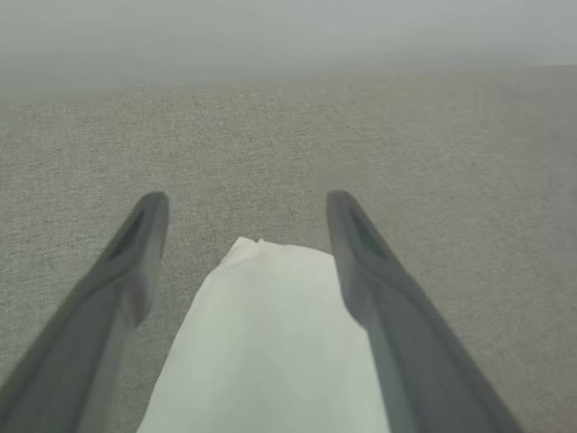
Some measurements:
Prompt: Give me the difference in range between the spot at <218, 112> and the spot at <281, 306>, the first being farther. Report lengths in centimetres.
Response: 7.1

Prompt: Which is nearer in depth, the spot at <477, 183> or the spot at <137, 295>?
Response: spot at <137, 295>

Prompt: Tell me which of the spot at <87, 317> and the spot at <79, 92> is more distant from the lens.
Response: spot at <79, 92>

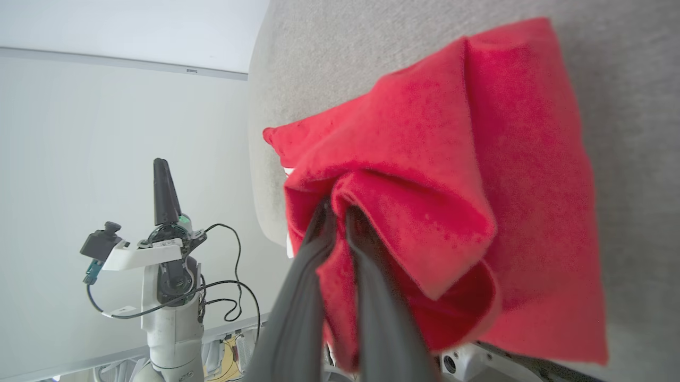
Prompt: Give me the difference in range between the spot at <490, 21> and the spot at <608, 208>, the first being farther. Report lengths in centimetres.
Response: 2.6

Prompt: Tell me which of the spot at <621, 327> and the spot at <168, 276> is more distant from the lens.
Response: spot at <168, 276>

